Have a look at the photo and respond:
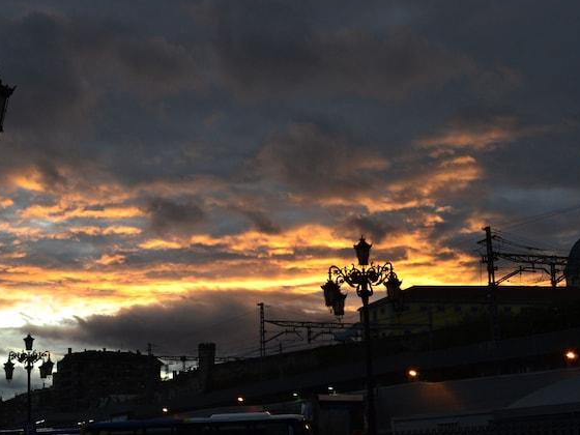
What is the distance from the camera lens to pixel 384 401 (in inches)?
2291

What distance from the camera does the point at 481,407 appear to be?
50807 mm

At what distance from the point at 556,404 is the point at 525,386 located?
16153 mm

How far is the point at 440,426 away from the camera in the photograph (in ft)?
116

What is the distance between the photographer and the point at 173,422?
5704 cm

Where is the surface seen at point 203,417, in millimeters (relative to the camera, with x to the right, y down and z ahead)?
(-4952, 11472, 58034)

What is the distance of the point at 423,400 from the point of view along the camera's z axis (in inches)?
2222

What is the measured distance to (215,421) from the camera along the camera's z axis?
56.6 meters

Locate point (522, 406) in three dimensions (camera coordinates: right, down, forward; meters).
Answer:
(7.91, 6.46, 35.42)

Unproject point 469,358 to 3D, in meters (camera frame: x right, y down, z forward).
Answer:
(12.84, 10.15, 74.15)

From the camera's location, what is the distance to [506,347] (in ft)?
233

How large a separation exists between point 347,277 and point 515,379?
2151cm

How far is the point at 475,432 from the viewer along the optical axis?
34.0 m

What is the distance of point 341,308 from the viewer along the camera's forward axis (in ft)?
99.6
